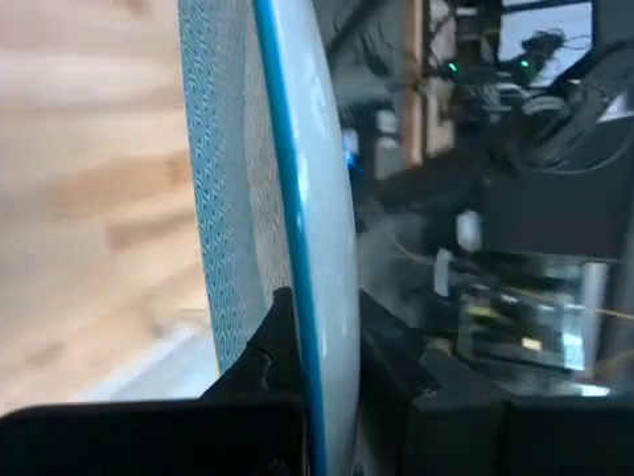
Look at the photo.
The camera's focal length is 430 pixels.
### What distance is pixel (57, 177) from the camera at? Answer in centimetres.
34.5 cm

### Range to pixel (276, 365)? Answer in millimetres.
66 mm

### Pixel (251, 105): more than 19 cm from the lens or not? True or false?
false

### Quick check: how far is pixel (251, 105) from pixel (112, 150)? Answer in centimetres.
31.0 cm

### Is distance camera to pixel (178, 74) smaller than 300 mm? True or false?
false

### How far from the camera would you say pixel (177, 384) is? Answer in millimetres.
503 mm

